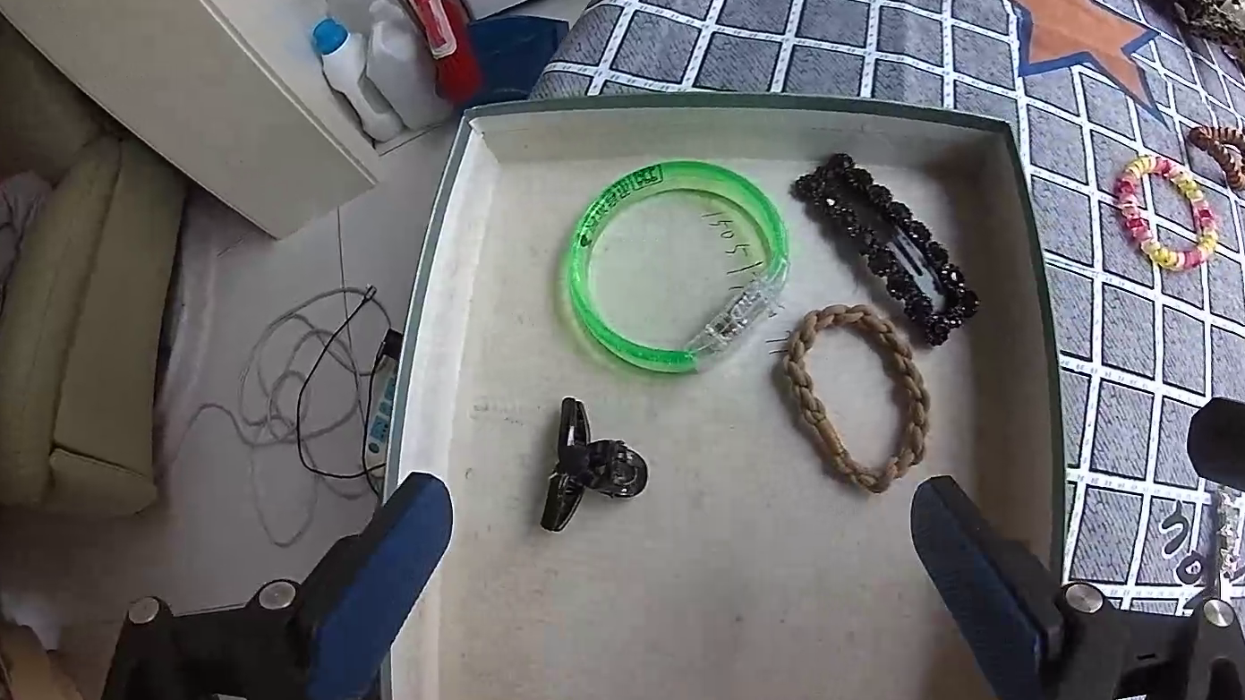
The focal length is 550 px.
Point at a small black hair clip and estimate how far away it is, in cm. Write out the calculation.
Pixel: (606, 465)
Edges: (556, 463), (646, 479)
Size in pixels = √((646 − 556)² + (479 − 463)²) = 91 px
True size ≈ 3.0 cm
Depth = focal length × true size / size in pixels = 550 × 3.0 / 91 = 18.1 cm
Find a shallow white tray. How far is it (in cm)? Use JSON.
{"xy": [735, 663], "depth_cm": 15.7}
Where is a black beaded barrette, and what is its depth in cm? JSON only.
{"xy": [899, 247], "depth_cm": 18.8}
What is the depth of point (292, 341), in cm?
83.8
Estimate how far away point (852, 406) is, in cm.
17.9
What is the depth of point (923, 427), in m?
0.171
